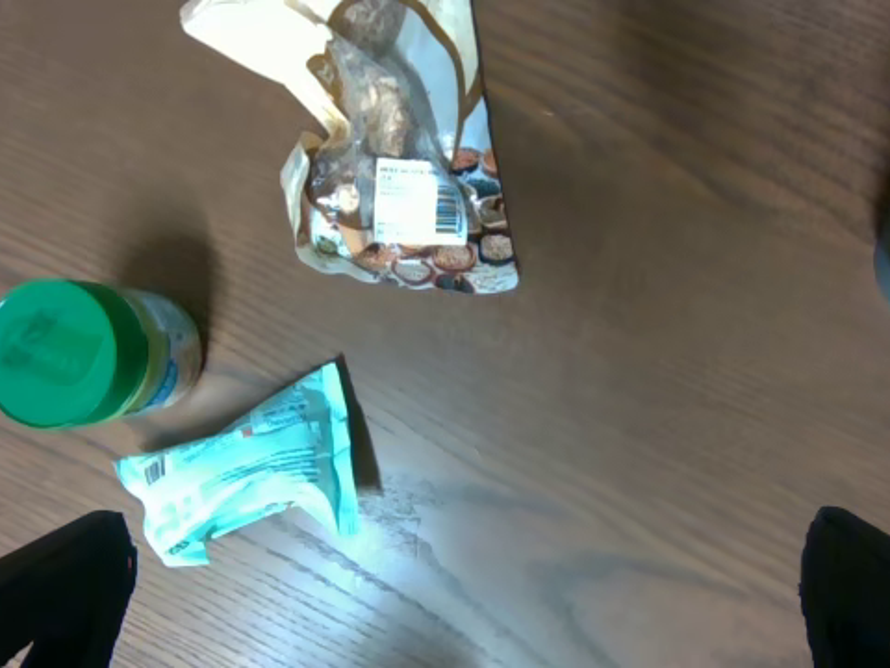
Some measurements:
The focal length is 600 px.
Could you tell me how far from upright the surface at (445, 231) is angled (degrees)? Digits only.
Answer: 64
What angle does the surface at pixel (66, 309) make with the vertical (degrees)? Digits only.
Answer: 87
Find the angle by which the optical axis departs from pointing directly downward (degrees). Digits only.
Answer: 4
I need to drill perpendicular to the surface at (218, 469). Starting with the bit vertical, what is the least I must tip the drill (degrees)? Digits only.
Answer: 10
